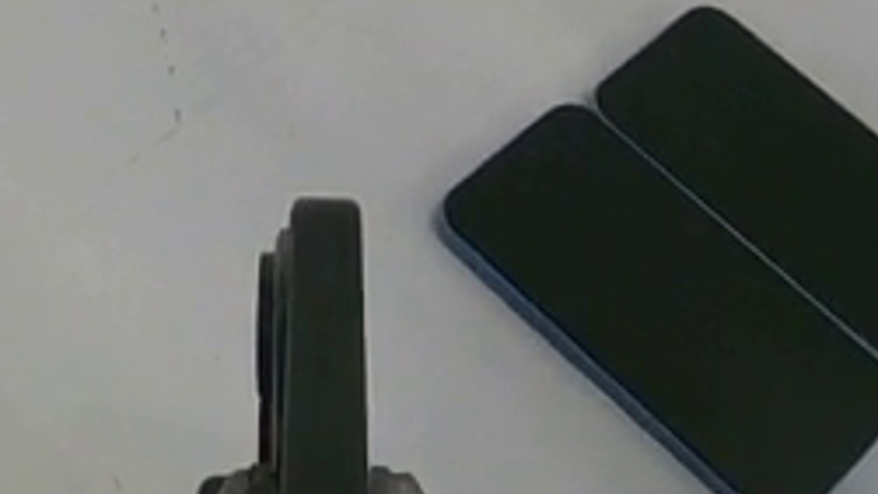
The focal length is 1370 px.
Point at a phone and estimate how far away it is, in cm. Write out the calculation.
Location: (641, 289)
Opposite edges: (498, 156), (845, 470)
Apparent span = sqrt((845 - 498)**2 + (470 - 156)**2) = 468 px
True span ~ 14.7 cm
Depth = focal length * true span / apparent span = 1370 * 14.7 / 468 = 43.0 cm
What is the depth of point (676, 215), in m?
0.449
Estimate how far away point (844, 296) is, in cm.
44.4
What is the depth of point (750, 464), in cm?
40.9
